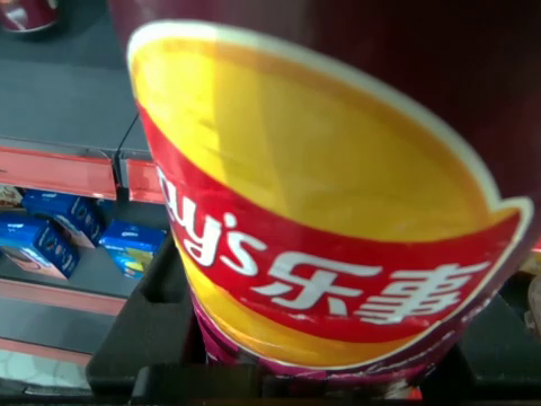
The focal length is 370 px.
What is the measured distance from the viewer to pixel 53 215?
658 millimetres

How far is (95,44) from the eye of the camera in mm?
461

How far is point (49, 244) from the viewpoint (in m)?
0.653

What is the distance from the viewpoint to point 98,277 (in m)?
0.695

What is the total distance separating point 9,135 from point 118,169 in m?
0.128

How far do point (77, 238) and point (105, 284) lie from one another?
10.6 centimetres

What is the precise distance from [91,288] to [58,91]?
40.4 cm

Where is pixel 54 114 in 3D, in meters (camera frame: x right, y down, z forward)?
(-0.230, -0.094, 0.394)

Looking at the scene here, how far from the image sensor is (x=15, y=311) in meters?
1.073

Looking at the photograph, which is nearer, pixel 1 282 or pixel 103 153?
pixel 103 153

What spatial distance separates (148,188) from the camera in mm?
349

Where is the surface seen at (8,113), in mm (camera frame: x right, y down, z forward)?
(-280, -96, 396)

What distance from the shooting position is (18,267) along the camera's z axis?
2.367 feet

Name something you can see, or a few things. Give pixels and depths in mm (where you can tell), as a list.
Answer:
- shelf (19, 113): 396 mm
- red-and-yellow-labelled chip can (325, 226)

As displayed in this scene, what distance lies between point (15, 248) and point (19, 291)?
0.446 ft

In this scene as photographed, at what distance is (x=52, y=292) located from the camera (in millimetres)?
704

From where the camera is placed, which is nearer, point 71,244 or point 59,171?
point 59,171

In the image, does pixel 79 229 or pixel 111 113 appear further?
pixel 79 229
